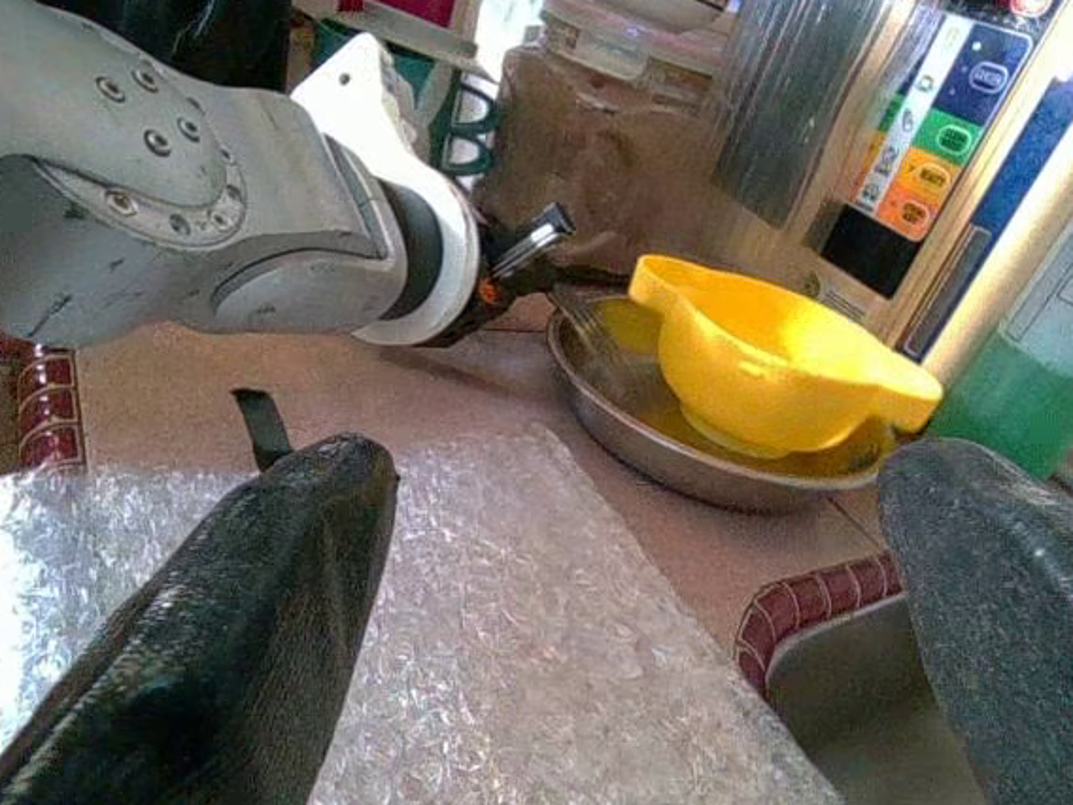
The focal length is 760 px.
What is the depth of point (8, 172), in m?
0.131
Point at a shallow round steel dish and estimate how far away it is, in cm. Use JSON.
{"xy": [645, 433], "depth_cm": 28.2}
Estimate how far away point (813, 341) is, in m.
0.365
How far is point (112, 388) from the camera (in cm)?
25.9
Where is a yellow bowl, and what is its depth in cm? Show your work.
Location: (771, 373)
Edges: (660, 336), (925, 425)
Apparent size = √((925 − 660)² + (425 − 336)²) = 280 px
True size ≈ 11.8 cm
Depth = focal length × true size ÷ apparent size = 760 × 11.8 ÷ 280 = 32.0 cm
